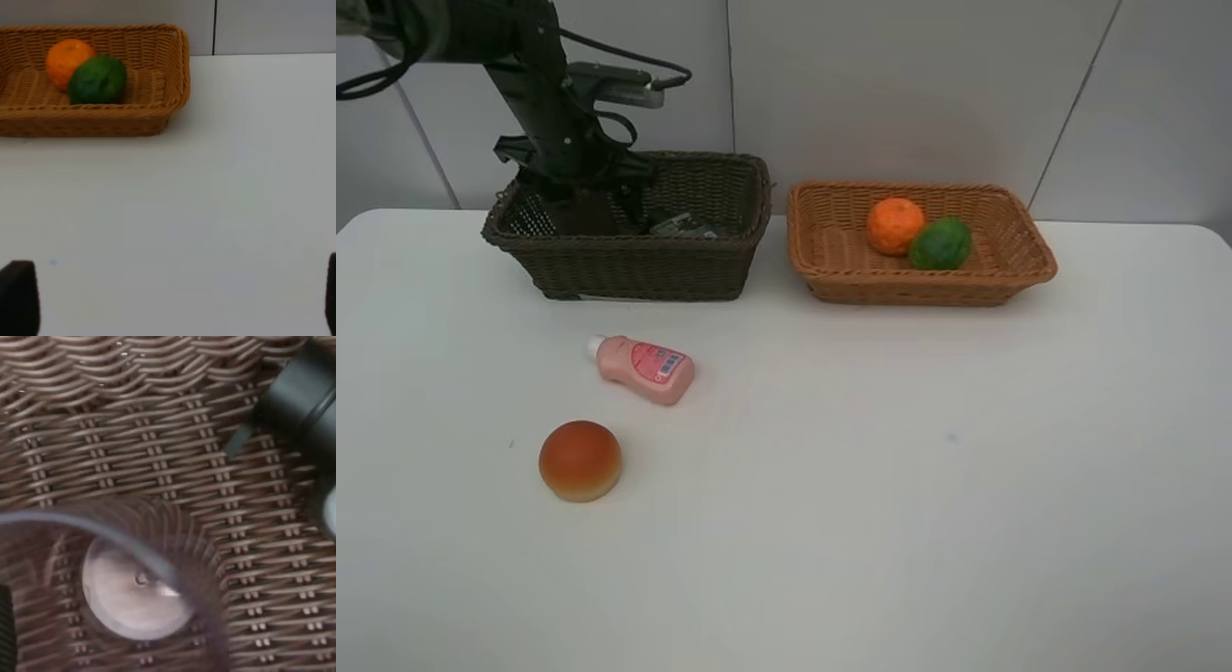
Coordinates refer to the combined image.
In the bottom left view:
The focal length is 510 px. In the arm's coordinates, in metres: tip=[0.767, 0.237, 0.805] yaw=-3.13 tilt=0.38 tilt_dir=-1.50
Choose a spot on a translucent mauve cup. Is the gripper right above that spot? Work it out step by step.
Translucent mauve cup: at (136, 585)
Where the gripper would land: (178, 545)
Error right in the picture ≈ -0.016 m
Error up in the picture ≈ -0.016 m
Picture right, in the arm's axes = (cos(yaw), sin(yaw)) = (cos(-3.13), sin(-3.13)) = (-1.000, -0.012)
Picture up, in the arm's axes = (-sin(yaw), cos(yaw)) = (0.012, -1.000)
Move = error right × picture right + error up × picture up = -0.016 × (-1.000, -0.012) + (-0.016) × (0.012, -1.000) = (0.016, 0.016) m
New position = tip + move = (0.767, 0.237) + (0.016, 0.016) = (0.783, 0.253) m
Length of the move = √(0.016² + 0.016²) = 0.023 m
Lined up (within 0.02 m)? 0.023 ≥ 0.02, so no
